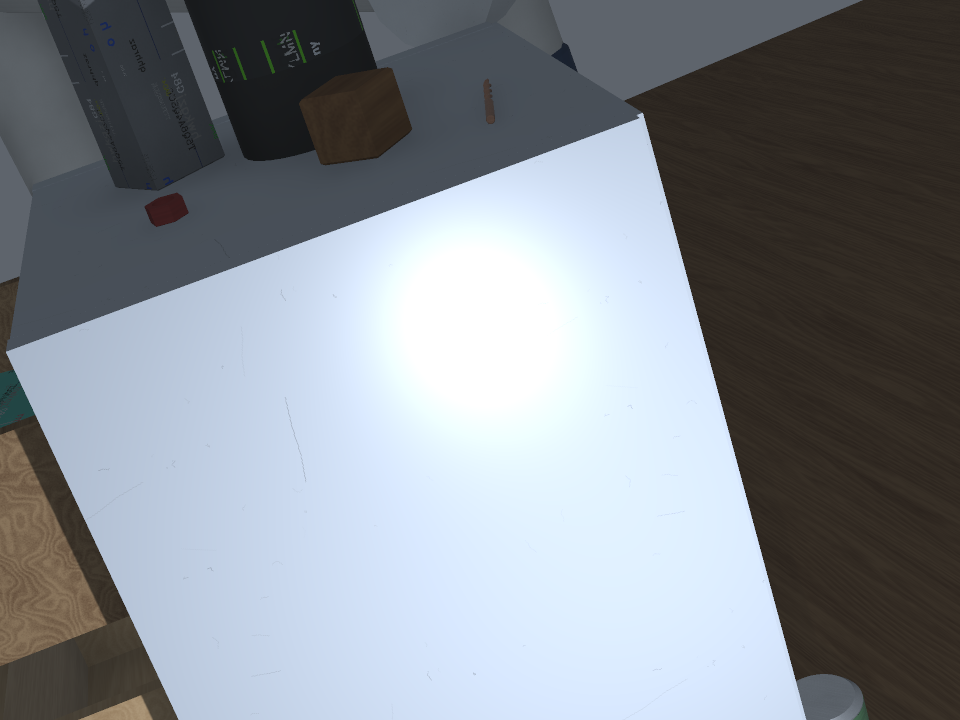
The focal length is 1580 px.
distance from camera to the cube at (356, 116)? The camera is 68.5 cm from the cube at (356, 116).
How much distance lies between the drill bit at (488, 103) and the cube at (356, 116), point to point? My estimate is 6.1 cm.
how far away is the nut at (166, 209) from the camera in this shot Close to 69.6 cm.
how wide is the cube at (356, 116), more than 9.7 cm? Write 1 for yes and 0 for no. 0
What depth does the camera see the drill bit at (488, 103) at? Somewhere near 70.3 cm.
